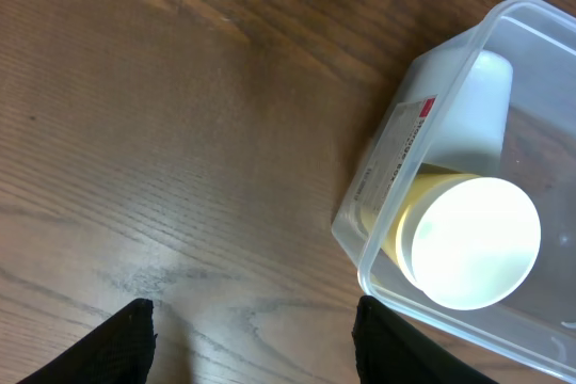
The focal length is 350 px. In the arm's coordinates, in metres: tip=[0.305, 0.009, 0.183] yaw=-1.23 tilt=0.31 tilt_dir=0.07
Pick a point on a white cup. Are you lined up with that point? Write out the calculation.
White cup: at (473, 101)
Spot straight below the gripper: (225, 197)
Error right in the picture ≈ 0.154 m
Error up in the picture ≈ 0.072 m
Picture right, in the arm's axes = (cos(yaw), sin(yaw)) = (cos(-1.23), sin(-1.23)) = (0.334, -0.942)
Picture up, in the arm's axes = (-sin(yaw), cos(yaw)) = (0.942, 0.334)
Move = error right * picture right + error up * picture up = 0.154 * (0.334, -0.942) + 0.072 * (0.942, 0.334) = (0.119, -0.121) m
Target = tip + move = (0.305, 0.009) + (0.119, -0.121) = (0.424, -0.112) m
Distance to move = sqrt(0.119^2 + (-0.121)^2) = 0.170 m
Lined up (within 0.02 m)? 0.170 >= 0.02, so no
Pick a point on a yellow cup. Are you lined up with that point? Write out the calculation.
Yellow cup: at (473, 240)
Spot straight below the gripper: (225, 197)
Error right in the picture ≈ 0.139 m
Error up in the picture ≈ -0.009 m
Picture right, in the arm's axes = (cos(yaw), sin(yaw)) = (cos(-1.23), sin(-1.23)) = (0.334, -0.942)
Picture up, in the arm's axes = (-sin(yaw), cos(yaw)) = (0.942, 0.334)
Move = error right * picture right + error up * picture up = 0.139 * (0.334, -0.942) + (-0.009) * (0.942, 0.334) = (0.038, -0.134) m
Target = tip + move = (0.305, 0.009) + (0.038, -0.134) = (0.343, -0.125) m
Distance to move = sqrt(0.038^2 + (-0.134)^2) = 0.139 m
Lined up (within 0.02 m)? 0.139 >= 0.02, so no
